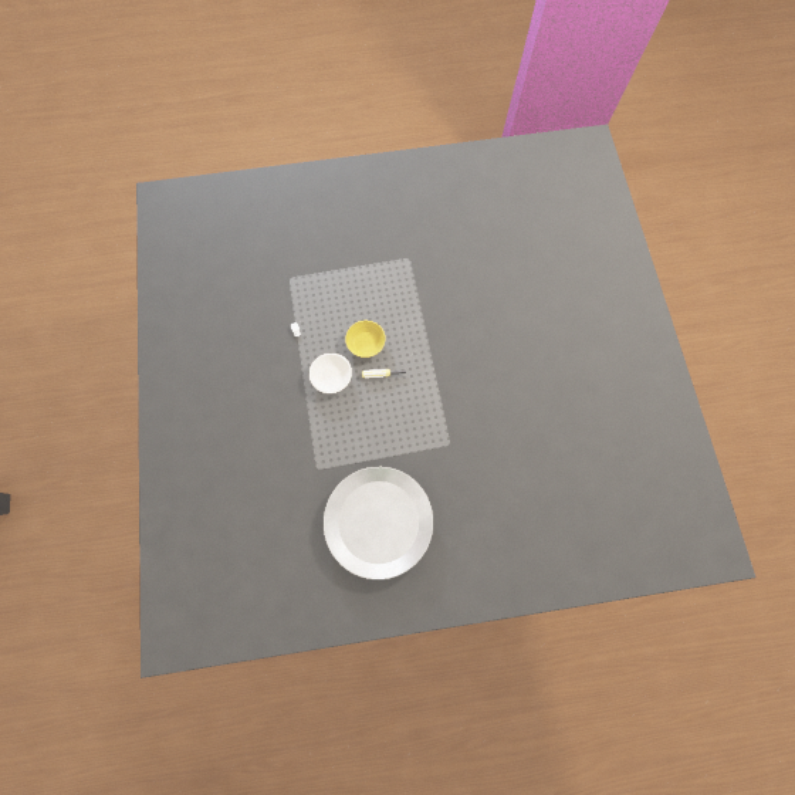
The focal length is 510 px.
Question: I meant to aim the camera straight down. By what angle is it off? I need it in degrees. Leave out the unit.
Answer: 16

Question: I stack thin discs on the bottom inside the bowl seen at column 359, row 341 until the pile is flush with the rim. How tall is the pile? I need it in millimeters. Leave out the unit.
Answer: 21

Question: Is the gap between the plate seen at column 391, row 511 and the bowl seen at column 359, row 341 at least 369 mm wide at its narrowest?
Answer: no

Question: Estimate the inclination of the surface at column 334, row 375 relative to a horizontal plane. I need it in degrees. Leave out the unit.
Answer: 2

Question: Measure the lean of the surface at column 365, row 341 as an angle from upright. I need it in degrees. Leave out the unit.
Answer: 89

